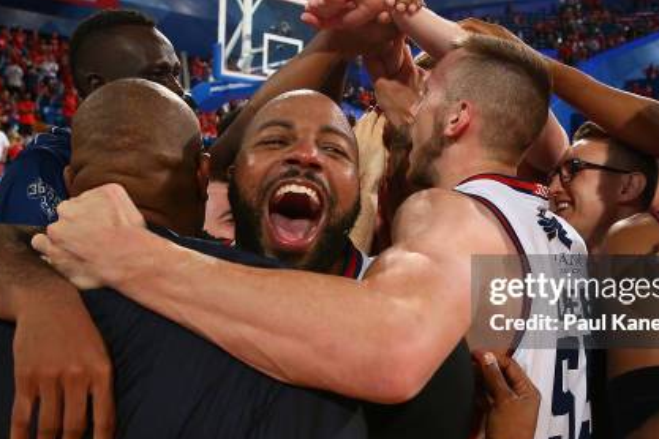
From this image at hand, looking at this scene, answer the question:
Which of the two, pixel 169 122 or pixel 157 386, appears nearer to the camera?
pixel 157 386

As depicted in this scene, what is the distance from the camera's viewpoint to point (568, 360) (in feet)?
5.81

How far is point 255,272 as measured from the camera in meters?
1.23

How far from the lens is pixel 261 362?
1.17 meters

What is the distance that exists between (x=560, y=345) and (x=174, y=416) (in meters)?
0.98

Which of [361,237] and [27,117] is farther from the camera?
[27,117]

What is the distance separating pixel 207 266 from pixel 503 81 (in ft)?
3.74

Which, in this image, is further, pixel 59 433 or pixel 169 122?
pixel 169 122

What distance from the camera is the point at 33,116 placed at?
49.4 feet

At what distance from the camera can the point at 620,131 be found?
8.26ft

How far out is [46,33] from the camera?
1828cm

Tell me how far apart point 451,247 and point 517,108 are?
0.69m

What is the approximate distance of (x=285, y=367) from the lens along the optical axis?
116 cm

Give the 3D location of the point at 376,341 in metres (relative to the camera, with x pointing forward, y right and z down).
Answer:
(1.13, 0.07, 0.19)

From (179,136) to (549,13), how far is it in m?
26.5

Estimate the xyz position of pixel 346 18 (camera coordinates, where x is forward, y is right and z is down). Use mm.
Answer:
(2476, 60, -686)

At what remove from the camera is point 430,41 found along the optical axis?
238 centimetres

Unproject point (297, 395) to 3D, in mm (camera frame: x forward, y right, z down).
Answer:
(1195, -50, 283)

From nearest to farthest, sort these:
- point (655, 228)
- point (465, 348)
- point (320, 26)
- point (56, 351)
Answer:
1. point (56, 351)
2. point (465, 348)
3. point (655, 228)
4. point (320, 26)

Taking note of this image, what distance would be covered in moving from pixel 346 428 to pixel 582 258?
996 millimetres

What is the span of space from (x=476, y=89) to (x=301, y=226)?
648 mm

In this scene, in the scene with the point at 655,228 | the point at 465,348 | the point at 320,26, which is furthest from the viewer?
the point at 320,26

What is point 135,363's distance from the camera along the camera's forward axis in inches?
48.1
